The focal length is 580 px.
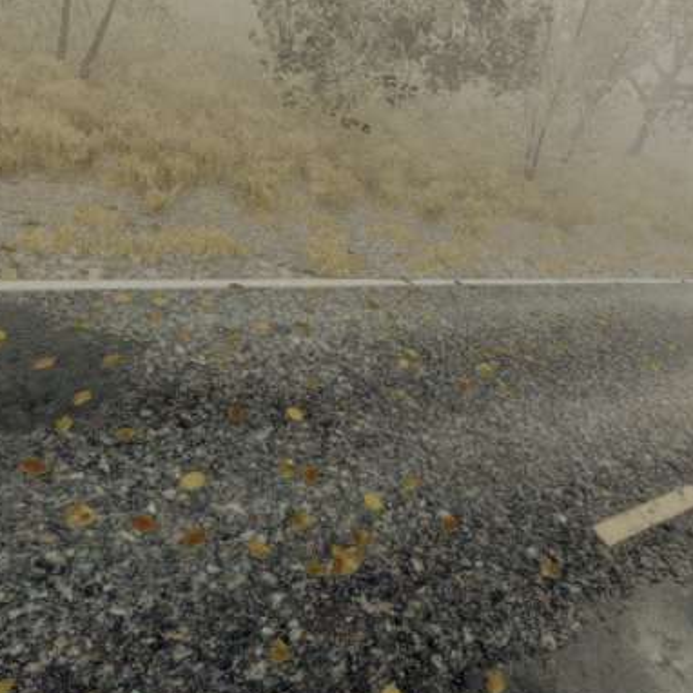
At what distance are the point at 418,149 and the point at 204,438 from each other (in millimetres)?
9472

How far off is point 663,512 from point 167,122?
7795mm

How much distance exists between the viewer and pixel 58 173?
6780 mm

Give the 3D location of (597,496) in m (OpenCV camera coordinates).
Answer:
(2.00, 1.17, 4.63)

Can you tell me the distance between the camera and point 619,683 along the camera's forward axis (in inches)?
132

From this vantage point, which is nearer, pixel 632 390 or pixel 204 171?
pixel 632 390

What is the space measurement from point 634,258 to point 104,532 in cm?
1146

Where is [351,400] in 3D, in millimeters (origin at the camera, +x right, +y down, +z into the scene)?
(45, 414, 4716)

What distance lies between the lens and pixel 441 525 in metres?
3.88

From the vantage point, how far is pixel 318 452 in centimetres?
411

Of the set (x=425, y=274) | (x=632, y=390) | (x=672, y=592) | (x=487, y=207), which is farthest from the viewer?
(x=487, y=207)

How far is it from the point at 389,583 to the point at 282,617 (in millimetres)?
673

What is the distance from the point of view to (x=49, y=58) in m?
9.32

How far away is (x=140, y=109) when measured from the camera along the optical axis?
918 cm

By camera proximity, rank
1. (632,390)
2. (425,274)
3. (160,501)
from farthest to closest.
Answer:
(425,274) > (632,390) > (160,501)

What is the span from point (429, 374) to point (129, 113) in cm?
684

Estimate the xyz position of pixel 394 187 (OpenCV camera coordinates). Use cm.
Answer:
(81, -266, 946)

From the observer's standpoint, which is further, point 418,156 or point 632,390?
point 418,156

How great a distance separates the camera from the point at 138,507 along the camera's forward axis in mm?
3352

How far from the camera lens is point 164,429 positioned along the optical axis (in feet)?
12.8

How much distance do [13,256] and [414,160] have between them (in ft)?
28.4

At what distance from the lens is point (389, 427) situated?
456 centimetres

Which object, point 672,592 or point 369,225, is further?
point 369,225
